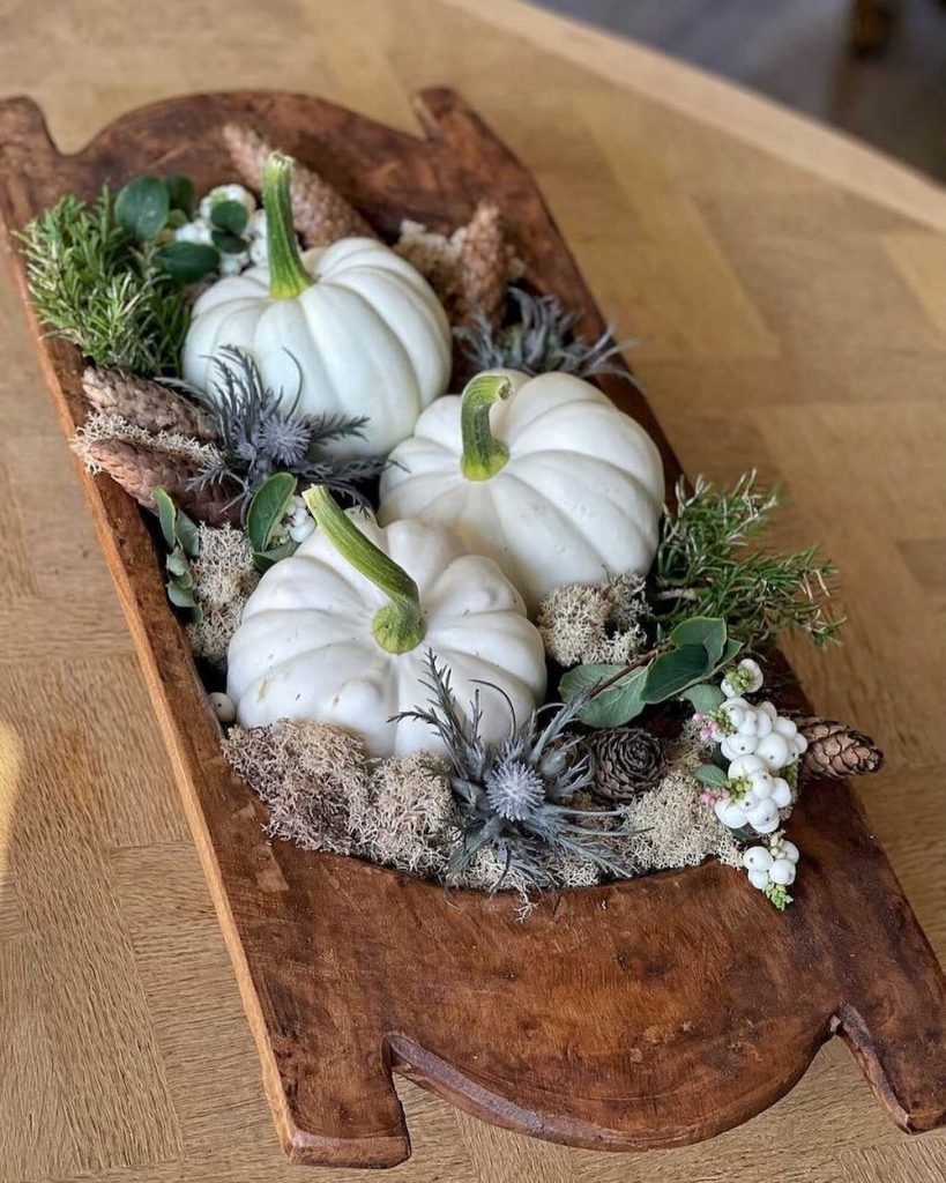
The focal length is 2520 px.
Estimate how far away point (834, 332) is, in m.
1.368
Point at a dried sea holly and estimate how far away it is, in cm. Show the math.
Pixel: (516, 790)
Edge pixels: (427, 655), (613, 876)
Span in pixels = √((613 − 427)² + (876 − 655)²) = 289 px
Actual span ≈ 10.6 cm
Depth = focal length × actual span ÷ span in pixels = 2520 × 10.6 ÷ 289 = 92.4 cm
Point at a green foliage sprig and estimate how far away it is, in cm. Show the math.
Pixel: (117, 273)
Edge pixels: (105, 187), (129, 370)
Span in pixels = √((129 − 105)² + (370 − 187)²) = 185 px
Actual span ≈ 8.1 cm
Depth = focal length × actual span ÷ span in pixels = 2520 × 8.1 ÷ 185 = 110.3 cm
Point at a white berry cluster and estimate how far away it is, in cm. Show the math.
Pixel: (753, 753)
Edge pixels: (747, 657), (759, 833)
Span in pixels = √((759 − 747)² + (833 − 657)²) = 176 px
Actual span ≈ 6.6 cm
Depth = focal length × actual span ÷ span in pixels = 2520 × 6.6 ÷ 176 = 94.5 cm
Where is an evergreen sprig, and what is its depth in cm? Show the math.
Pixel: (738, 568)
Edge pixels: (662, 523), (840, 627)
Span in pixels = √((840 − 662)² + (627 − 523)²) = 206 px
Actual span ≈ 8.5 cm
Depth = focal length × actual span ÷ span in pixels = 2520 × 8.5 ÷ 206 = 104.0 cm
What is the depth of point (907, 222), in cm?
145.0
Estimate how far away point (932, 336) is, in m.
1.381
